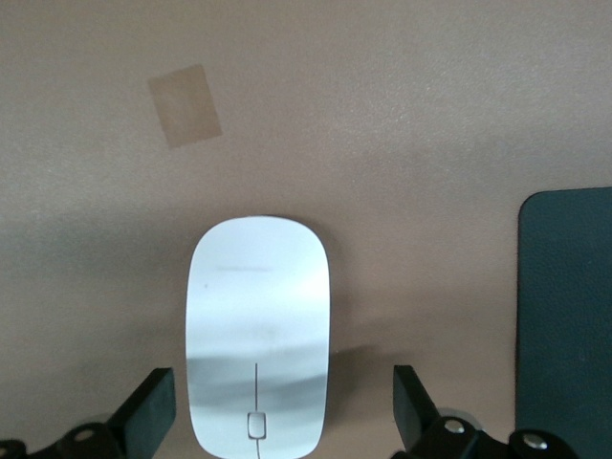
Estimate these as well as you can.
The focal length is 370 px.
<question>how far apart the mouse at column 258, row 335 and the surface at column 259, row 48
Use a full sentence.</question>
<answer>The mouse at column 258, row 335 and the surface at column 259, row 48 sit about 0.117 m from each other.</answer>
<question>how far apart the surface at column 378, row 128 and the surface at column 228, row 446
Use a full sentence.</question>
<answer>The surface at column 378, row 128 and the surface at column 228, row 446 sit about 0.150 m from each other.</answer>
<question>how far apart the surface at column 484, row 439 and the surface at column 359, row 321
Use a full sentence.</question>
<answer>The surface at column 484, row 439 and the surface at column 359, row 321 sit about 0.073 m from each other.</answer>
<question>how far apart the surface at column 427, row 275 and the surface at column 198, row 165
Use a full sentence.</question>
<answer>The surface at column 427, row 275 and the surface at column 198, row 165 sit about 0.112 m from each other.</answer>
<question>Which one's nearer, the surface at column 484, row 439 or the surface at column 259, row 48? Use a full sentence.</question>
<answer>Of the surface at column 484, row 439 and the surface at column 259, row 48, the one in front from the camera's view is the surface at column 484, row 439.</answer>
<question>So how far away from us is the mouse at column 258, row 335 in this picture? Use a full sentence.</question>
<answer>Along the camera's viewing axis, the mouse at column 258, row 335 is 0.150 m out.</answer>
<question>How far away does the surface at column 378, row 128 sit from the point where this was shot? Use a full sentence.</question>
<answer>The distance between the lens and the surface at column 378, row 128 is 0.157 m.</answer>
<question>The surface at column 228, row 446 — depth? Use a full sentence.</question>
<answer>The distance between the camera and the surface at column 228, row 446 comes out to 0.157 m.</answer>
